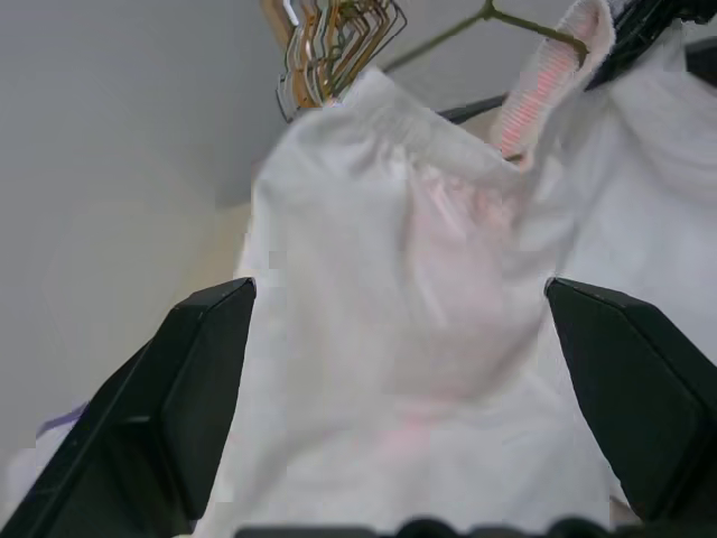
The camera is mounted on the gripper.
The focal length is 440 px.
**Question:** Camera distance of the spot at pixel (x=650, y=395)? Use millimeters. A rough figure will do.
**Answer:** 70 millimeters

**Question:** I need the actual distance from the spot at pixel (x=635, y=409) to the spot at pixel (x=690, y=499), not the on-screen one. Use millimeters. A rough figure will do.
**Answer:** 14 millimeters

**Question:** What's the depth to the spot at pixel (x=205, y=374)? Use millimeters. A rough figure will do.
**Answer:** 72 millimeters

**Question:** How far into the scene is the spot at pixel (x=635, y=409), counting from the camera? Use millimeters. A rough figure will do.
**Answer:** 73 millimeters

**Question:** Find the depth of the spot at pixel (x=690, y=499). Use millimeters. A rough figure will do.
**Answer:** 63 millimeters

